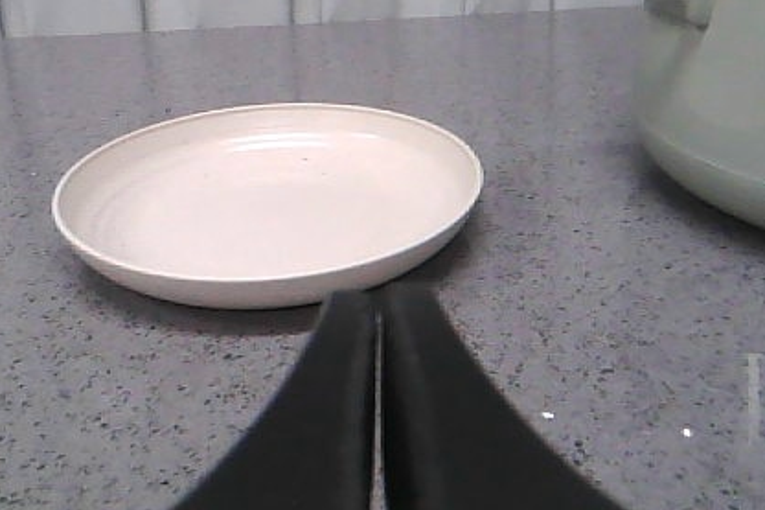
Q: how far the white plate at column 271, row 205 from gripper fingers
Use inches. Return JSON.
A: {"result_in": 13.1}
